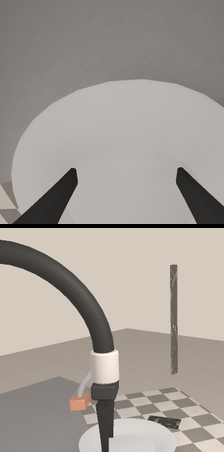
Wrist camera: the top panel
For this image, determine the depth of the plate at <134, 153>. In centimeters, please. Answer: 10.1 centimeters
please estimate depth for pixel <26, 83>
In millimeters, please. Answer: 111 millimeters
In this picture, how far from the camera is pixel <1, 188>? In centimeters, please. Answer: 13.0 centimeters
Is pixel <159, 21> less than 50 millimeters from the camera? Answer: no
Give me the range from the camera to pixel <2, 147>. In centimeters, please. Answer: 12.2 centimeters
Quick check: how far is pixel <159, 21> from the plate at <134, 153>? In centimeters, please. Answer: 10.1 centimeters
